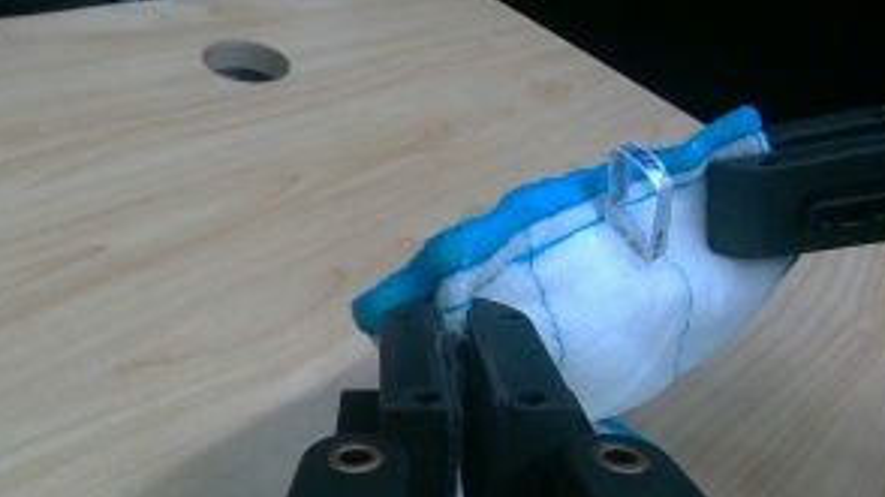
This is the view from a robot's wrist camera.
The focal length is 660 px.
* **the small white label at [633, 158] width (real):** 11 millimetres
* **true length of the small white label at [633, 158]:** 20 millimetres
